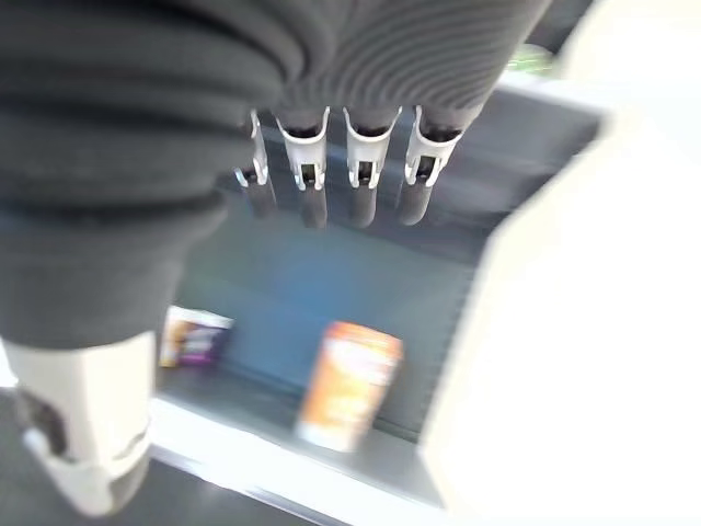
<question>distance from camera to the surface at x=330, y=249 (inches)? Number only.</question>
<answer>22.9</answer>
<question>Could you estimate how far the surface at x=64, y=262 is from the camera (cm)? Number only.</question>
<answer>5.0</answer>
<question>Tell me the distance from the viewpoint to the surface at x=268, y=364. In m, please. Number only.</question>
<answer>0.578</answer>
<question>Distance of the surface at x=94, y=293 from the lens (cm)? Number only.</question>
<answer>5.4</answer>
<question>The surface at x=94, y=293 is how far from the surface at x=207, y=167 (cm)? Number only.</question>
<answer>2.6</answer>
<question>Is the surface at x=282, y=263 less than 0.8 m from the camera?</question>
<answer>Yes.</answer>
